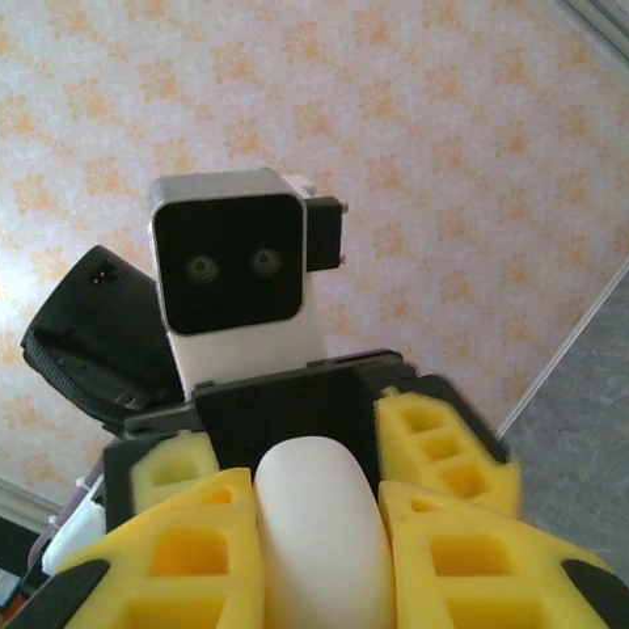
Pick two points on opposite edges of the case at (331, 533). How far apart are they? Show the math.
Actual span ≈ 1.7 cm
Endpoints: (263, 539), (384, 529)
Apparent span = √((384 − 263)² + (539 − 529)²) = 121 px
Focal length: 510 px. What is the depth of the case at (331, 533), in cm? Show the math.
Distance = focal length × actual span / apparent span = 510 × 1.7 / 121 = 7.2 cm
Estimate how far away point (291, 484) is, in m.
0.082
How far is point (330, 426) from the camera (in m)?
0.156
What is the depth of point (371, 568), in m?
0.065
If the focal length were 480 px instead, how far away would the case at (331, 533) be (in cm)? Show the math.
Distance = focal length × actual span / apparent span = 480 × 1.7 / 121 = 6.7 cm
